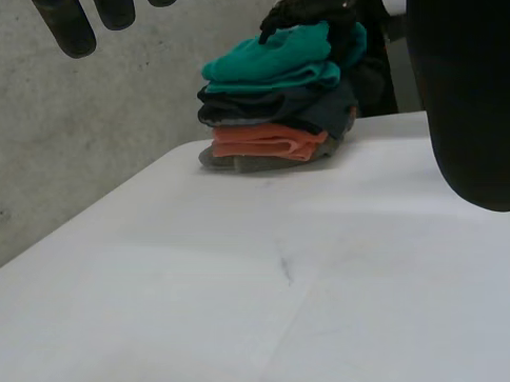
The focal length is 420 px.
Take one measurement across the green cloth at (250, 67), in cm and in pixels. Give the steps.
True span ~ 19.5 cm
Edges: (204, 76), (328, 54)
Span in pixels = sqrt((328 - 204)**2 + (76 - 54)**2) = 126 px
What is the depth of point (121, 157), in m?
0.883
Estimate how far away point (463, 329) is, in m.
0.285
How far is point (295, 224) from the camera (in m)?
0.488
